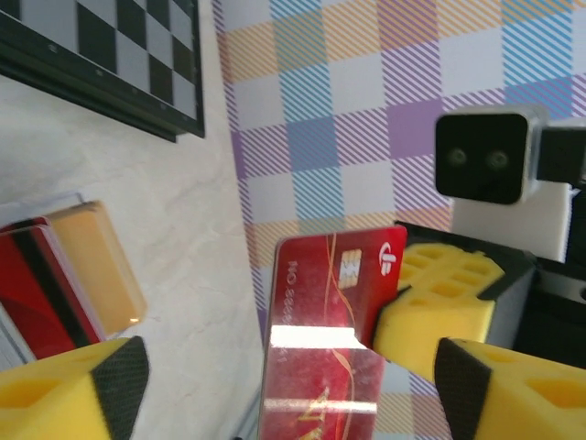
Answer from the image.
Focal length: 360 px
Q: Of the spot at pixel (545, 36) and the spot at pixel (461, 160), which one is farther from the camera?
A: the spot at pixel (545, 36)
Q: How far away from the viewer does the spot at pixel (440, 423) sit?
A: about 63.4cm
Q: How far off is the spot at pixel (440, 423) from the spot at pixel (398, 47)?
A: about 65.0cm
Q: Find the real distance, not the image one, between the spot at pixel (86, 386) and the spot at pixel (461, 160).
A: about 16.8cm
